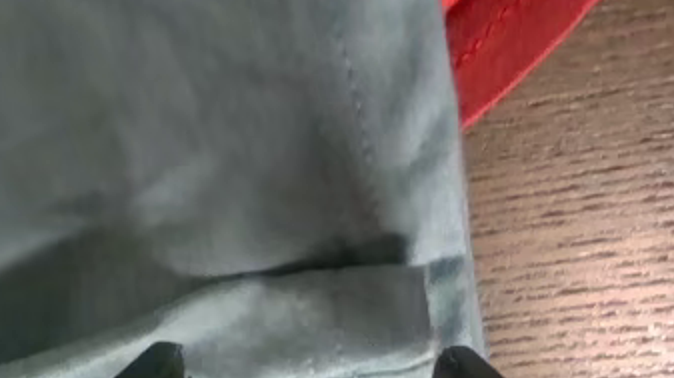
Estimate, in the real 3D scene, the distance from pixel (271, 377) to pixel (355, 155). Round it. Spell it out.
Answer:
Four centimetres.
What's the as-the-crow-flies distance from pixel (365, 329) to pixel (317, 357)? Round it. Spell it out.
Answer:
One centimetre.
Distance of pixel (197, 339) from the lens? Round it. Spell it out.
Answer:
Twelve centimetres.
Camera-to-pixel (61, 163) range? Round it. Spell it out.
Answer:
Eleven centimetres.
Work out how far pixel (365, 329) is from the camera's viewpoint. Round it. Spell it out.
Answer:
Twelve centimetres.
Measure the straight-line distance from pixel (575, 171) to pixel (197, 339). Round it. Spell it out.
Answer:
Seven centimetres.
